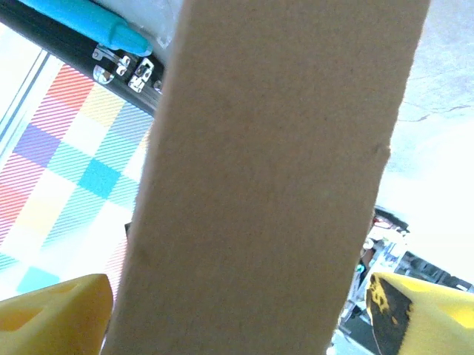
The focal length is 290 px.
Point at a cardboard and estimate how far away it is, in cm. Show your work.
Position in the image: (267, 158)
Edges: (149, 148), (373, 204)
Size in the image = sqrt((373 - 149)**2 + (204 - 148)**2) = 231 px
Real size ~ 5.0 cm
Depth = focal length * real size / size in the image = 290 * 5.0 / 231 = 6.3 cm
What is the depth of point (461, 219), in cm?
27.5
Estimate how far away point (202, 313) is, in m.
0.064
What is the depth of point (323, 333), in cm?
6.7
